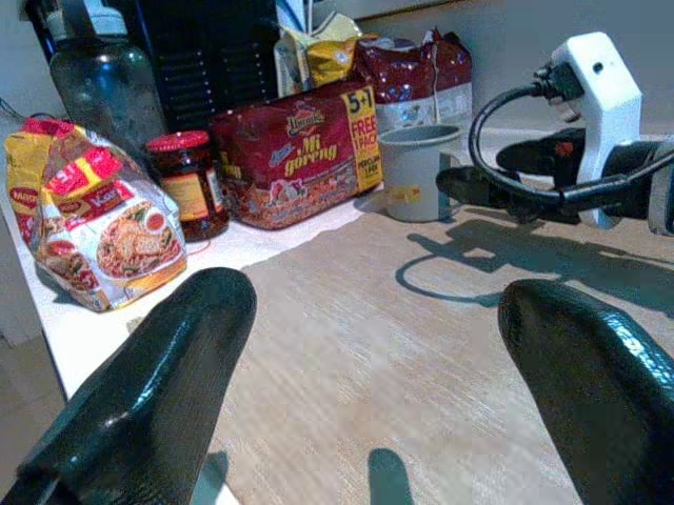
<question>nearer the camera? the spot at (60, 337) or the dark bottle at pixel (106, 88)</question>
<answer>the spot at (60, 337)</answer>
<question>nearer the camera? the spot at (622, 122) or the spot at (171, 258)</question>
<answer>the spot at (622, 122)</answer>
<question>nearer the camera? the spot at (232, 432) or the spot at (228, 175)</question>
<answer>the spot at (232, 432)</answer>
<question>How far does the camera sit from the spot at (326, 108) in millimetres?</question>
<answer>451 mm</answer>
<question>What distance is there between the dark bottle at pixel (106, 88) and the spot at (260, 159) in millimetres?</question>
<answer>164 mm</answer>
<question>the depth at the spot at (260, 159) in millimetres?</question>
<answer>421 mm</answer>
